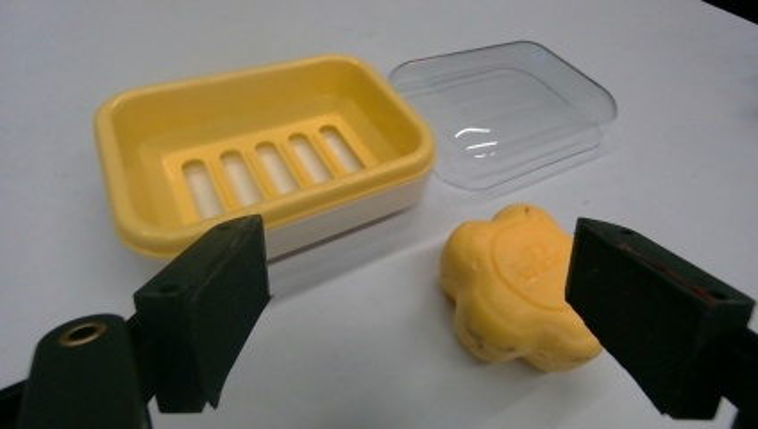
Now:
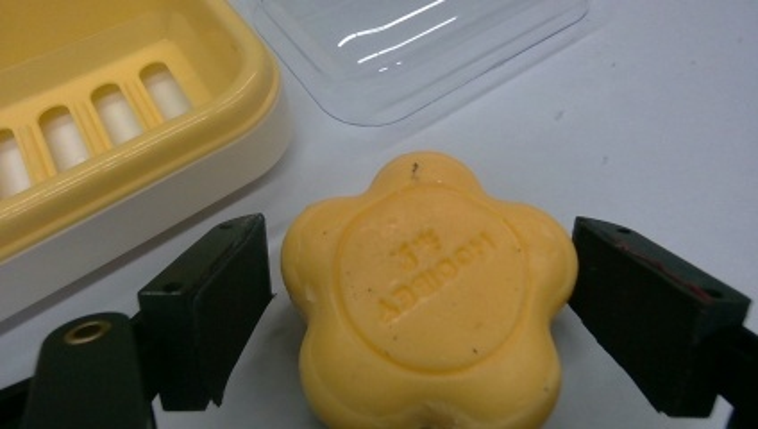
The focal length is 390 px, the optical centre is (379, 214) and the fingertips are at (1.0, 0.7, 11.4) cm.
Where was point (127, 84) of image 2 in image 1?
[313, 136]
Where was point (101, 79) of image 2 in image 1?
[295, 129]
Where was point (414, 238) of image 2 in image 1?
[532, 244]
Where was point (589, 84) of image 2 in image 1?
[603, 187]
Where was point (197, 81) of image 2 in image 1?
[359, 141]
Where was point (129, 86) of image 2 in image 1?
[315, 137]
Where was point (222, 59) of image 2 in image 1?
[386, 132]
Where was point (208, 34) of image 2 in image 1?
[377, 116]
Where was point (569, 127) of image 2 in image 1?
[592, 210]
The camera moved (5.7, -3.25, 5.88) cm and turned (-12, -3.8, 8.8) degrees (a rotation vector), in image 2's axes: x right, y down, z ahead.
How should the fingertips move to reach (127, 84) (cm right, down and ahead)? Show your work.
Match in image 1: (313, 136)
Lens distortion: small
With the camera's turn undone = (313, 136) rotated by (12, 3.8, -8.8) degrees = (318, 58)
Shift in x = 318 - 127 = 191 px
Pixels from centre = 318 - 379 = -61 px
Depth = (focal length · move right - pixels from centre · move ahead) / shift = (390 · 5.7 - (-61) · 5.88) / 191 = (2223 - (-358.68)) / 191 = 2581.68 / 191 = 13.5 cm
Right of the camera = (x - centre x) · depth / focal length = (127 - 379) · 13.5 / 390 = -8.7 cm
Down from the camera = (y - centre y) · depth / focal length = (84 - 214) · 13.5 / 390 = -4.5 cm
From the fingertips = (right, down, depth) - fingertips = (-8.7, -4.5, 13.5) - (1.0, 0.7, 11.4) = (-9.7, -5.2, 2.1) cm
Would closing now pinch that exact spot? no
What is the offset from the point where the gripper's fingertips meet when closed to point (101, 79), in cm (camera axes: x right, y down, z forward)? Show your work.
Match in image 1: (295, 129)
Lens distortion: small
With the camera's turn undone = (295, 129) rotated by (12, 3.8, -8.8) degrees = (298, 53)
Shift in x = 298 - 101 = 197 px
Pixels from centre = 298 - 379 = -81 px
Depth = (focal length · move right - pixels from centre · move ahead) / shift = (390 · 5.7 - (-81) · 5.88) / 197 = (2223 - (-476.28)) / 197 = 2699.28 / 197 = 13.7 cm
Right of the camera = (x - centre x) · depth / focal length = (101 - 379) · 13.7 / 390 = -9.8 cm
Down from the camera = (y - centre y) · depth / focal length = (79 - 214) · 13.7 / 390 = -4.7 cm
From the fingertips = (right, down, depth) - fingertips = (-9.8, -4.7, 13.7) - (1.0, 0.7, 11.4) = (-10.8, -5.4, 2.3) cm
Would closing now pinch that exact spot? no
